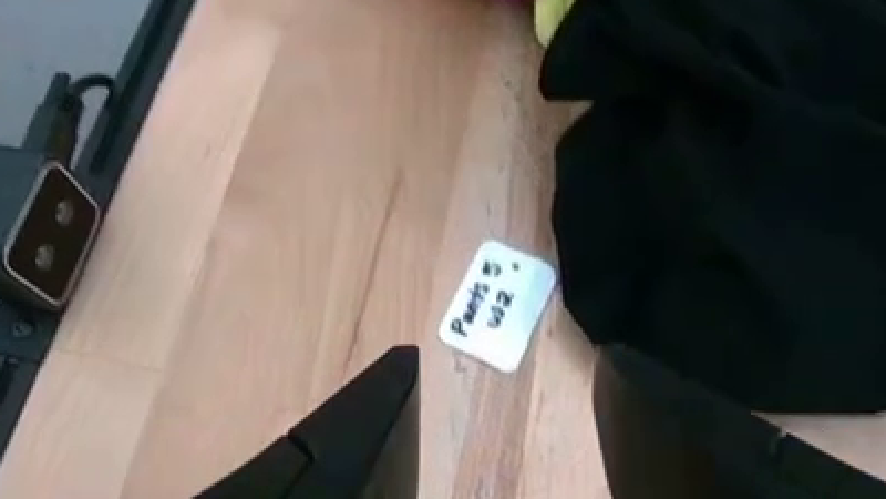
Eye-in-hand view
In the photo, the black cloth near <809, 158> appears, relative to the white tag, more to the right.
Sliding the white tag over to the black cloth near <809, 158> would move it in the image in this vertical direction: up.
